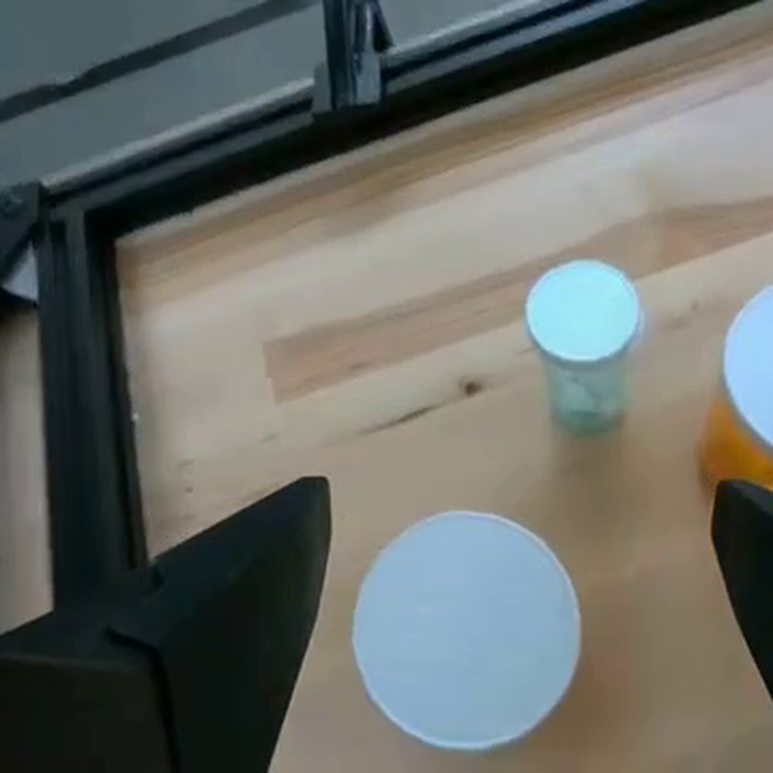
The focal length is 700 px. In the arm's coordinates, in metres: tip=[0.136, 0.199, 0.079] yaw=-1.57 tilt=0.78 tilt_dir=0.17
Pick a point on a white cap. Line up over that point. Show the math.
White cap: pixel (469, 628)
Where the gripper would land: (549, 550)
Gap right in the image ≈ -0.016 m
Gap up in the image ≈ -0.014 m
Image right, in the arm's axes = (cos(yaw), sin(yaw)) = (cos(-1.57), sin(-1.57)) = (0.001, -1.000)
Image up, in the arm's axes = (-sin(yaw), cos(yaw)) = (1.000, 0.001)
Move = gap right × image right + gap up × image up = -0.016 × (0.001, -1.000) + (-0.014) × (1.000, 0.001) = (-0.014, 0.016) m
Target = tip + move = (0.136, 0.199) + (-0.014, 0.016) = (0.122, 0.215) m
Distance to move = √((-0.014)² + 0.016²) = 0.021 m
Lined up before the move (within 0.02 m)? 0.021 ≥ 0.02, so no
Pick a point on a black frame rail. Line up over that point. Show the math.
Black frame rail: pixel (82, 387)
Where the gripper would land: (549, 550)
Gap right in the image ≈ -0.159 m
Gap up in the image ≈ 0.070 m
Image right, in the arm's axes = (cos(yaw), sin(yaw)) = (cos(-1.57), sin(-1.57)) = (0.001, -1.000)
Image up, in the arm's axes = (-sin(yaw), cos(yaw)) = (1.000, 0.001)
Move = gap right × image right + gap up × image up = -0.159 × (0.001, -1.000) + 0.070 × (1.000, 0.001) = (0.070, 0.159) m
Target = tip + move = (0.136, 0.199) + (0.070, 0.159) = (0.206, 0.358) m
Distance to move = √(0.070² + 0.159²) = 0.174 m
Lined up before the move (within 0.02 m)? 0.174 ≥ 0.02, so no
